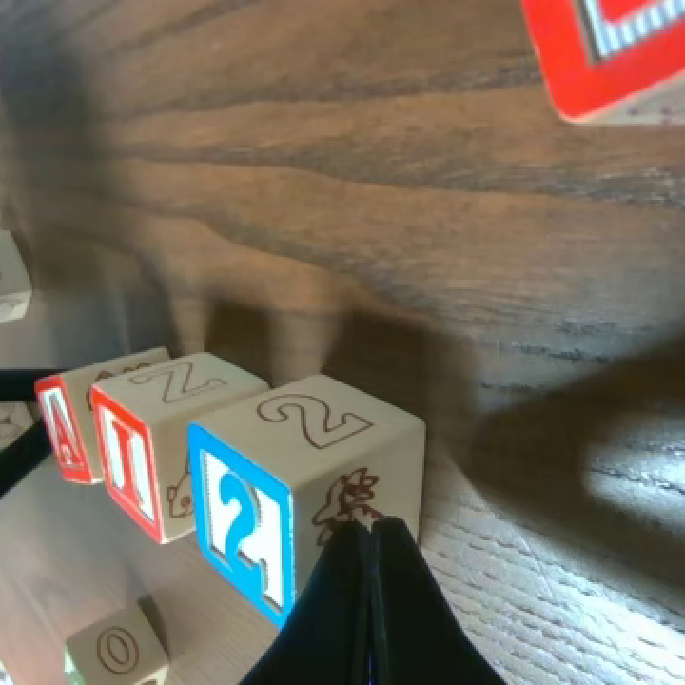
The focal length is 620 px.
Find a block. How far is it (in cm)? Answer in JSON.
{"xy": [305, 453], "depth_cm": 9.7}
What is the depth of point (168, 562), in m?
0.217
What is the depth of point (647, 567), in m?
0.082
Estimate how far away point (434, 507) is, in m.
0.110
